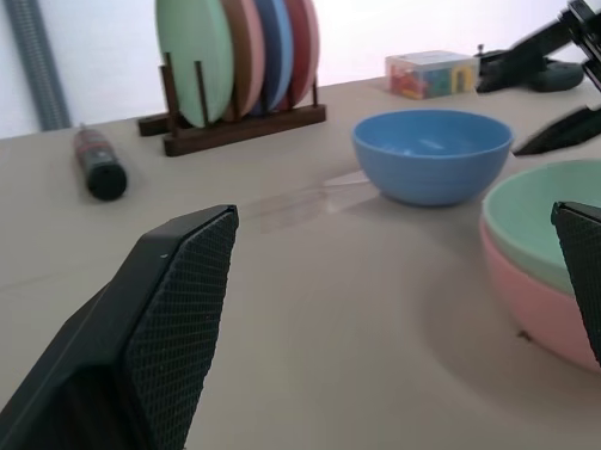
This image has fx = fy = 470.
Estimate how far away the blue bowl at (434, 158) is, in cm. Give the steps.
Physical span ≈ 11.4 cm
Endpoints: (357, 158), (506, 158)
Span in pixels = 506 - 357 = 149 px
Depth = focal length × physical span / span in pixels = 470 × 11.4 / 149 = 36.0 cm
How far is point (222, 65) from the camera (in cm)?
52.4
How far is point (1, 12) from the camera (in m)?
0.68
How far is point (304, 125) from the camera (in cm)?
62.2
